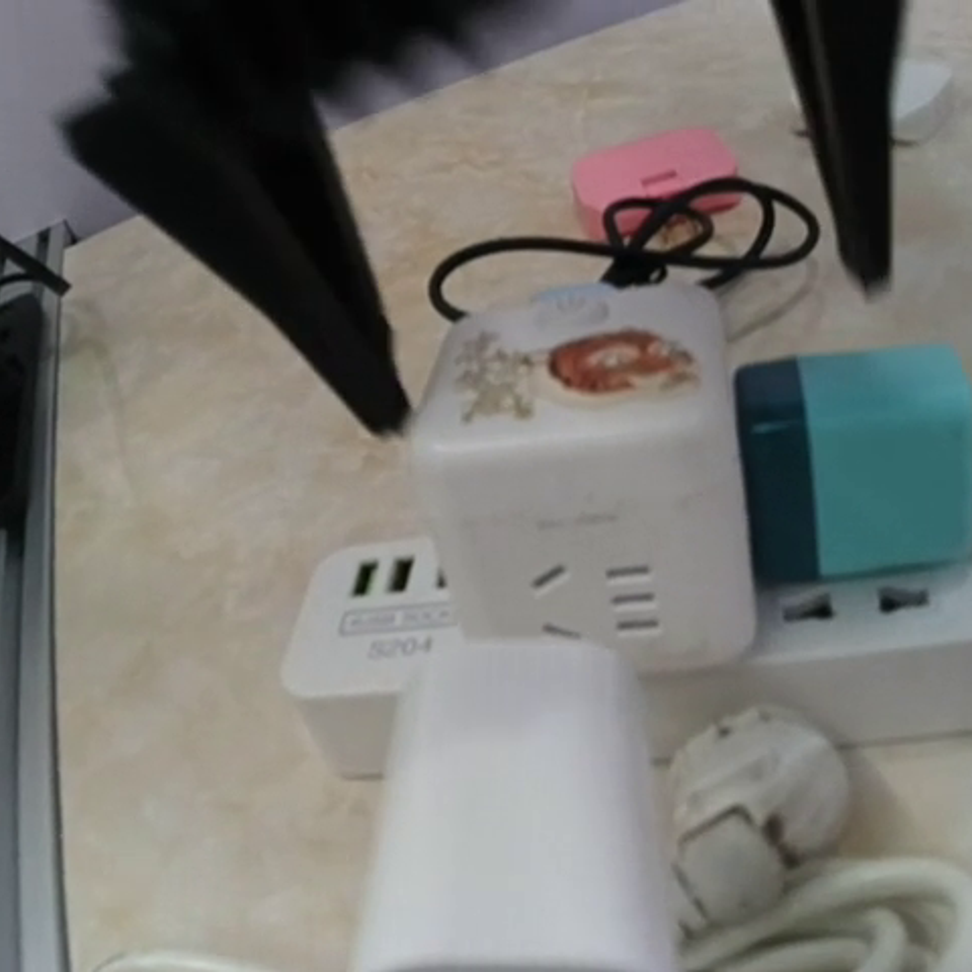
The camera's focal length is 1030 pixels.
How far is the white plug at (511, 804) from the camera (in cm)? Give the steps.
Actual span ≈ 2.5 cm
Opposite edges: (381, 804), (653, 804)
Apparent span = 653 - 381 = 272 px
Distance from the camera = focal length × actual span / apparent span = 1030 × 2.5 / 272 = 9.5 cm
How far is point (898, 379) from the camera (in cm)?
18.8
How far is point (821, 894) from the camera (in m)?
0.175
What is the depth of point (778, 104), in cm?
46.5
